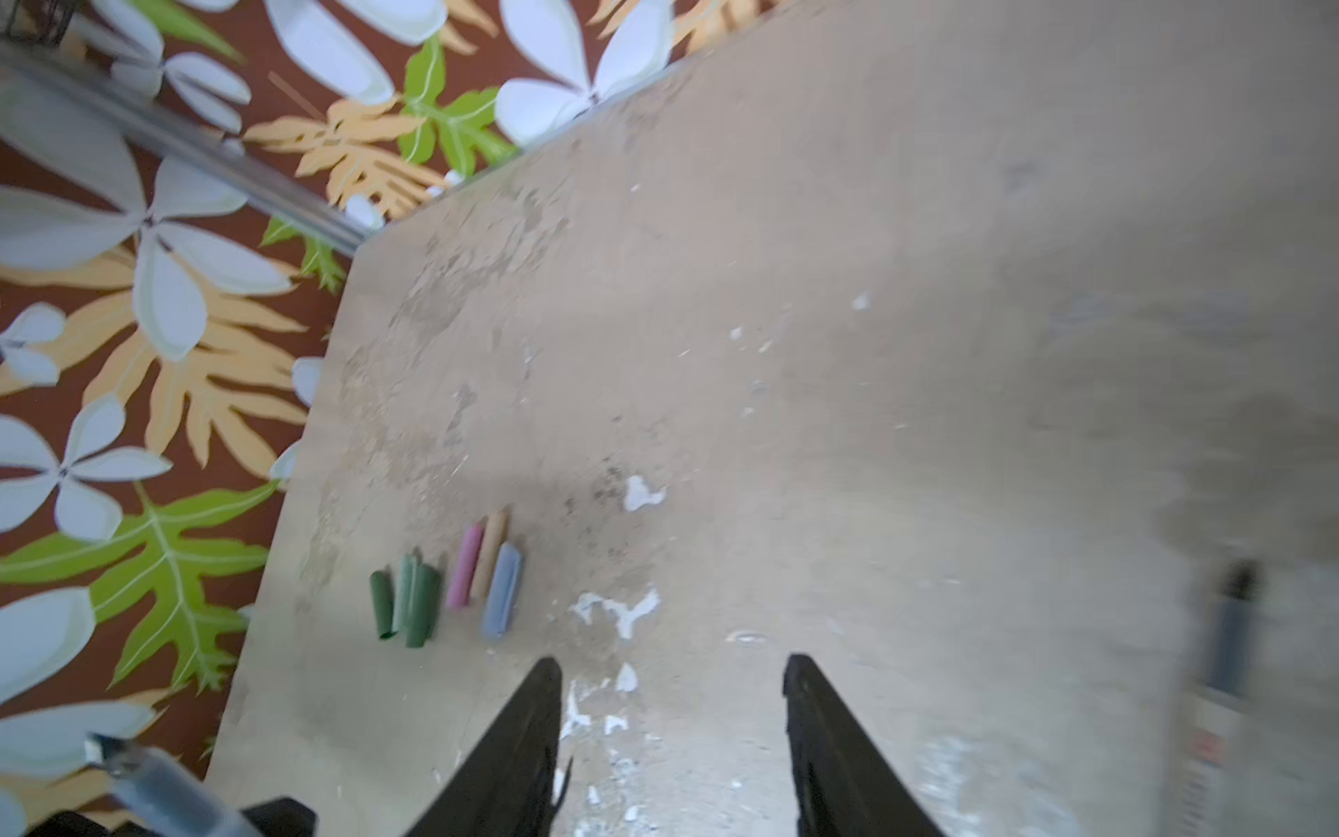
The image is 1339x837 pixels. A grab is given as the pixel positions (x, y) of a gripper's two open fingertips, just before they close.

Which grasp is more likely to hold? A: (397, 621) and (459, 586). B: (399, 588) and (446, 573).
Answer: B

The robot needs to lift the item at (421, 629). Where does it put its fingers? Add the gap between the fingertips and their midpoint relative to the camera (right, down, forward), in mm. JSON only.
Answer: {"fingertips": [[417, 665], [436, 547]], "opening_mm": 83, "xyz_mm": [-193, 141, 377]}

